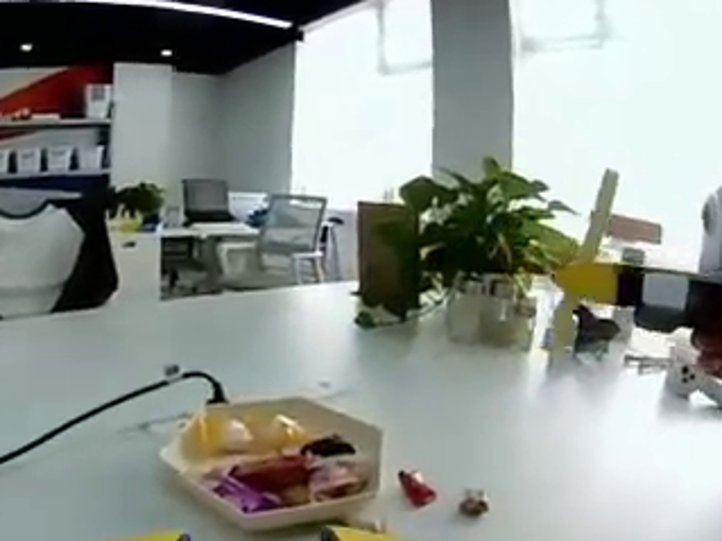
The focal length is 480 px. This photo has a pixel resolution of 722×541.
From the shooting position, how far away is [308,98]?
4.129 metres

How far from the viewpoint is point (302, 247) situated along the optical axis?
9.472 ft

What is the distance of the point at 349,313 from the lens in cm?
107.4

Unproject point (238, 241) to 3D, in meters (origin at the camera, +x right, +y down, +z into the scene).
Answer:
(-0.790, -0.198, 3.030)

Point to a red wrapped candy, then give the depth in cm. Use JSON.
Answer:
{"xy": [415, 490], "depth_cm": 40.3}

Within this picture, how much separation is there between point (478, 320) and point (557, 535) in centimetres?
57.9

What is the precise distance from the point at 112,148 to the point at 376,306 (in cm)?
430.2

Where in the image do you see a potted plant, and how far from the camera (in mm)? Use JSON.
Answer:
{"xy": [483, 234], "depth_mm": 922}

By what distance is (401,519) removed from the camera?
0.372 m

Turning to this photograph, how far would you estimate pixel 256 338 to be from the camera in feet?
2.761

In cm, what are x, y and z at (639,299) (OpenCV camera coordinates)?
(18.8, 1.4, 27.9)

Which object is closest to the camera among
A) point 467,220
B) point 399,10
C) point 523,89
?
point 467,220

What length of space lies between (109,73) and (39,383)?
498.6cm

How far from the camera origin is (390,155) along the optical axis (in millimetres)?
3480

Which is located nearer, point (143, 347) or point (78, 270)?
point (143, 347)

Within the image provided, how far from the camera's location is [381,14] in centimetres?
339.9

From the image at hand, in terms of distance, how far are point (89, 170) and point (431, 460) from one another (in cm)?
476.0

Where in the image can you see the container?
(272, 458)

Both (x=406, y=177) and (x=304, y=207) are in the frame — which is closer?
(x=304, y=207)

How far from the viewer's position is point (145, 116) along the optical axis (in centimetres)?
452.4
